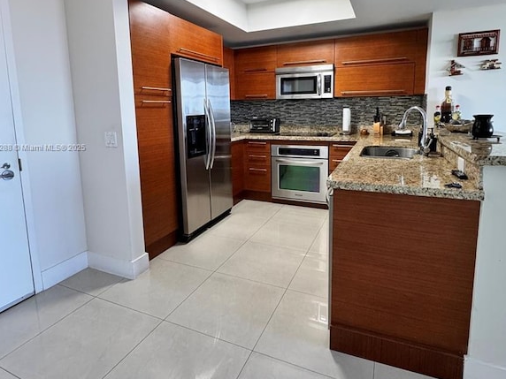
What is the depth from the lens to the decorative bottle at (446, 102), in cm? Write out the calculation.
Opposite edges: (448, 85), (445, 123)
True size parallel to the image plane ≈ 33.8 cm
Apparent size = √((448 − 445)² + (123 − 85)²) = 38 px
Focal length ≈ 300 px
Distance = focal length × true size ÷ apparent size = 300 × 33.8 ÷ 38 = 266.8 cm
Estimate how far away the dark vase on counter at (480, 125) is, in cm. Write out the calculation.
Opposite edges: (482, 114), (482, 138)
True size parallel to the image plane ≈ 12.8 cm
Apparent size = 138 − 114 = 24 px
Distance = focal length × true size ÷ apparent size = 300 × 12.8 ÷ 24 = 160.0 cm
